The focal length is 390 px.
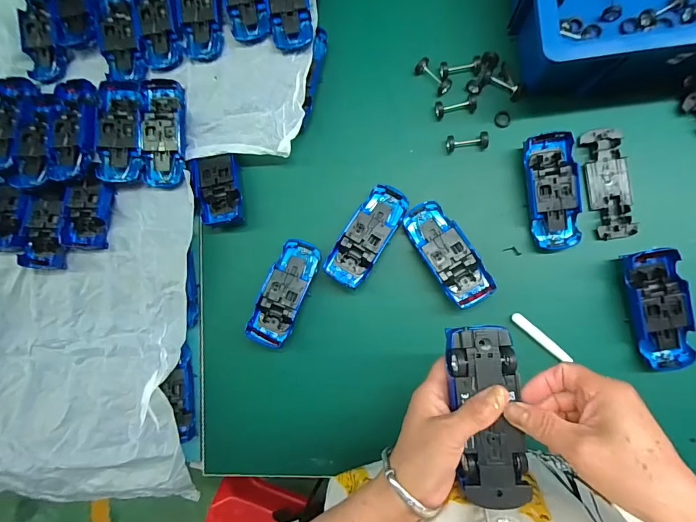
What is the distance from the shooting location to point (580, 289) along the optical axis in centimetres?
46.0

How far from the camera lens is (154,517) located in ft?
4.627

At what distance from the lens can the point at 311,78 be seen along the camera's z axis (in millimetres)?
492

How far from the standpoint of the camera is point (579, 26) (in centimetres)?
47.6

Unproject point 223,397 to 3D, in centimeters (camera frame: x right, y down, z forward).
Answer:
(-16.5, 18.2, 51.3)

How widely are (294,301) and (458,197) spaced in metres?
0.242

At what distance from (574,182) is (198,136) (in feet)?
1.511

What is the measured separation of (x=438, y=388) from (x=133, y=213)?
0.432m

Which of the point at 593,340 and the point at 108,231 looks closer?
the point at 593,340

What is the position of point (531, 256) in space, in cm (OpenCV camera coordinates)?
(21.9, -0.6, 46.3)

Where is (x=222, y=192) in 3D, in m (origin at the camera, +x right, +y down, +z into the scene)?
(-0.161, -0.088, 0.494)

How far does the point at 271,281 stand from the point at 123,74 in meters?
0.354

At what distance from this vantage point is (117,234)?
49.9cm

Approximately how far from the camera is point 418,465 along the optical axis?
274 millimetres

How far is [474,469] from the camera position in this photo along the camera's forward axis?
295 mm

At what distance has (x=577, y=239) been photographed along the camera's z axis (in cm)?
45.1

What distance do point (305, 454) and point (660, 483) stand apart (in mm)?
376

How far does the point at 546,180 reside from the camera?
443mm

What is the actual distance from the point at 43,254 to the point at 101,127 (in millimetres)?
187

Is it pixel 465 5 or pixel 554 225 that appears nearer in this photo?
pixel 554 225

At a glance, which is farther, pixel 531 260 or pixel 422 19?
pixel 422 19
